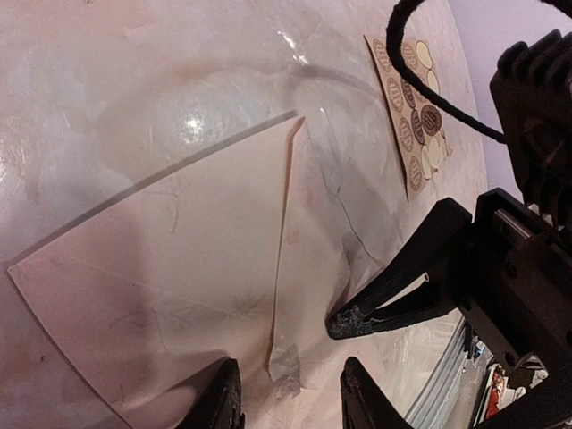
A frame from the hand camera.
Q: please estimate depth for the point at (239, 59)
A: 10.3 cm.
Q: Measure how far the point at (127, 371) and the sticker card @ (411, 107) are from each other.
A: 23.1 cm.
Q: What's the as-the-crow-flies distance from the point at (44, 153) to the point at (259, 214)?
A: 7.1 cm.
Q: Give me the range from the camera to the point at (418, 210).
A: 21.6 cm.
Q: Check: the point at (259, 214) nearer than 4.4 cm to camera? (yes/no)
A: No.
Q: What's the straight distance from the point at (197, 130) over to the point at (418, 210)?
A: 17.7 cm.
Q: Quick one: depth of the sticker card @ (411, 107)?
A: 21.3 cm.
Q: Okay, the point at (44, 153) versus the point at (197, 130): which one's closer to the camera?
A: The point at (44, 153).
